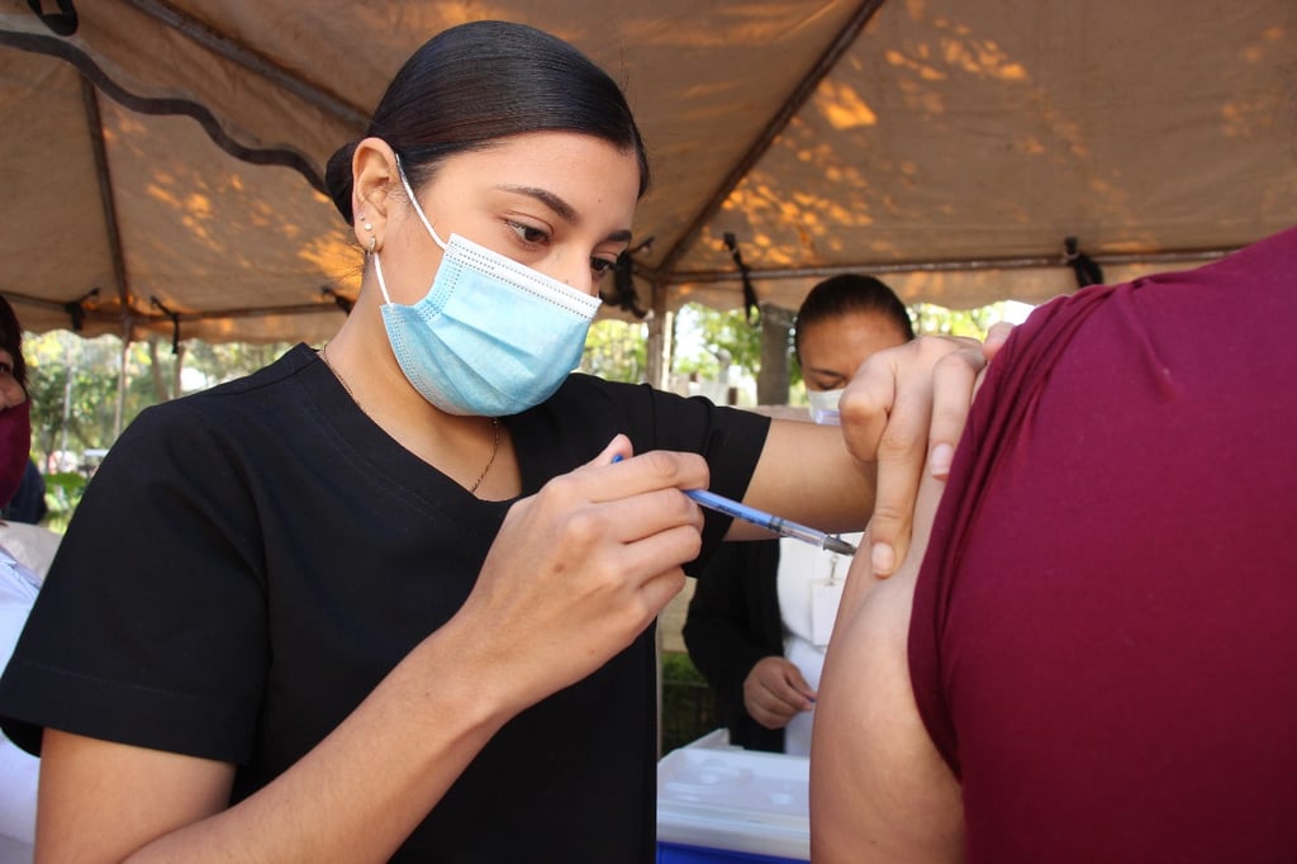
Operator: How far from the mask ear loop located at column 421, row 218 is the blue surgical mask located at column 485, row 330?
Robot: A string stretched from the blue surgical mask located at column 485, row 330 to the mask ear loop located at column 421, row 218 would measure 7.9 cm.
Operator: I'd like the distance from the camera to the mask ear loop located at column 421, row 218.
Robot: Measured from the camera, the mask ear loop located at column 421, row 218 is 82.7 cm away.
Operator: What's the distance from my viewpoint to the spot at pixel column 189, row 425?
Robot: Along the camera's viewing axis, the spot at pixel column 189, row 425 is 73.4 cm out.
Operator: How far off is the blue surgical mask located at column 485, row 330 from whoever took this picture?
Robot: Relative to the camera, the blue surgical mask located at column 485, row 330 sits at a depth of 83.9 cm.
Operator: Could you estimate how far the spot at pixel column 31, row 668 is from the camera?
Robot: Seen from the camera, the spot at pixel column 31, row 668 lies at a depth of 66.6 cm.
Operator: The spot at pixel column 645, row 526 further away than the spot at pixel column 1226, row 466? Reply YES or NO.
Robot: YES.
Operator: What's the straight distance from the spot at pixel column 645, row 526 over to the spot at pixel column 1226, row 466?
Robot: distance from the spot at pixel column 645, row 526 to the spot at pixel column 1226, row 466 is roughly 27.1 cm
